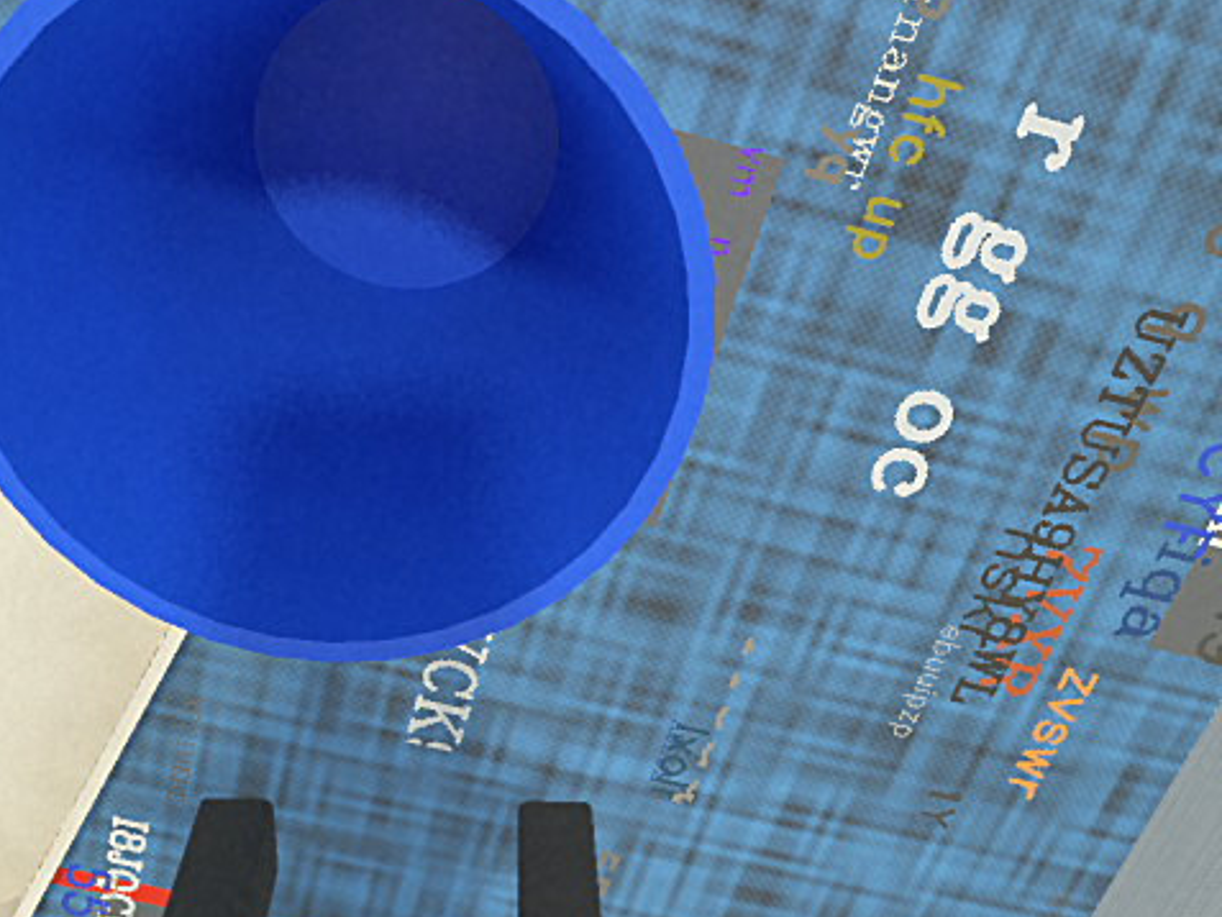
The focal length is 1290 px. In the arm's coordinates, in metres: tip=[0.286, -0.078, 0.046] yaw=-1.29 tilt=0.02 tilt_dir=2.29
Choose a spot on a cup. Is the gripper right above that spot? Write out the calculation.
Cup: at (316, 280)
Where the gripper would land: (449, 483)
Gap right in the picture: about -0.030 m
Gap up in the picture: about 0.011 m
Picture right, in the arm's axes = (cos(yaw), sin(yaw)) = (cos(-1.29), sin(-1.29)) = (0.277, -0.961)
Picture up, in the arm's axes = (-sin(yaw), cos(yaw)) = (0.961, 0.277)
Move = gap right * picture right + gap up * picture up = -0.030 * (0.277, -0.961) + 0.011 * (0.961, 0.277) = (0.002, 0.032) m
Target = tip + move = (0.286, -0.078) + (0.002, 0.032) = (0.288, -0.046) m
Length of the move = sqrt(0.002^2 + 0.032^2) = 0.032 m
Lined up (within 0.02 m)? 0.032 >= 0.02, so no
